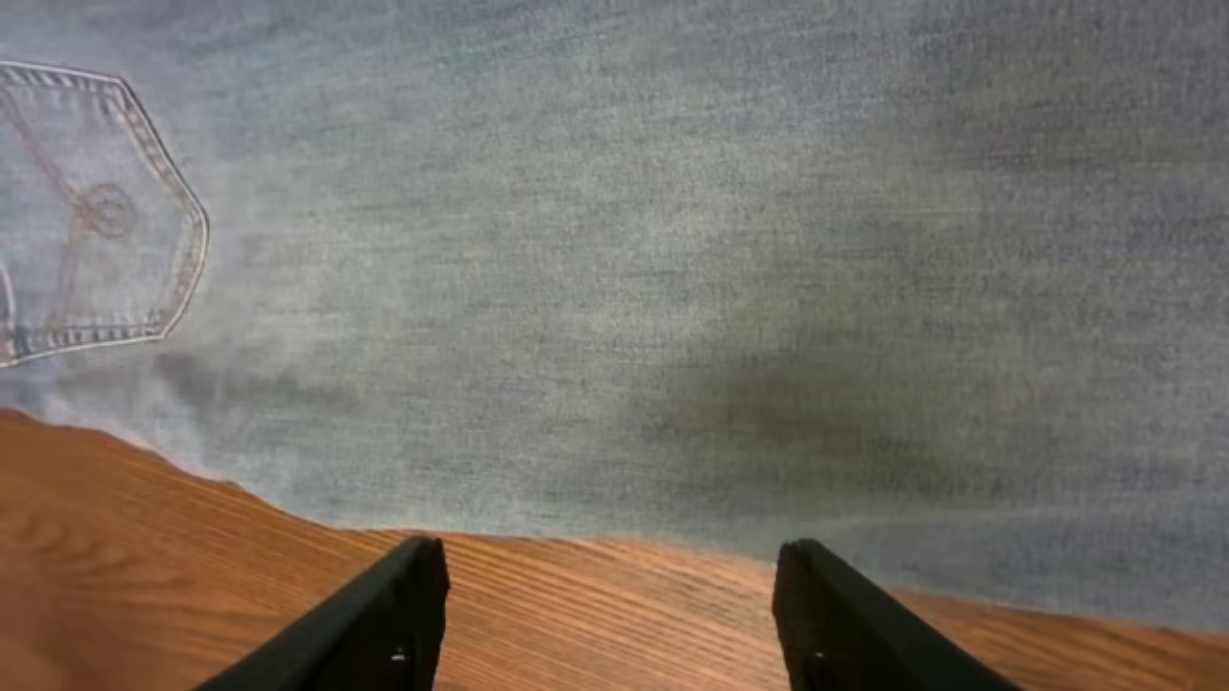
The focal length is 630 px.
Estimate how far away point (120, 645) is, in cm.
39.5
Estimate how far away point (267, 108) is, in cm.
24.7
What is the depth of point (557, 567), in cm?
24.7
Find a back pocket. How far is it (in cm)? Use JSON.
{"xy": [96, 214], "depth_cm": 28.8}
